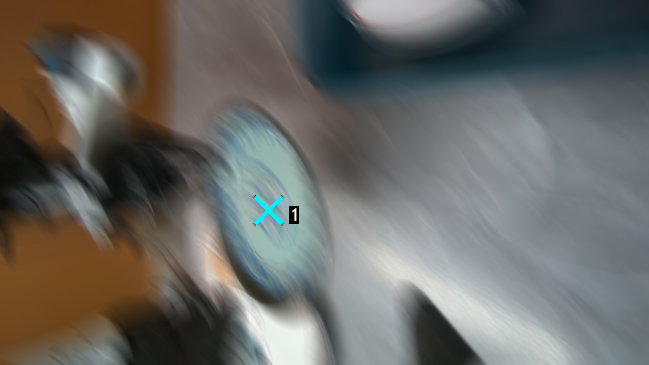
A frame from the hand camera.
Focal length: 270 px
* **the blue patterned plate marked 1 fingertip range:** 5 inches
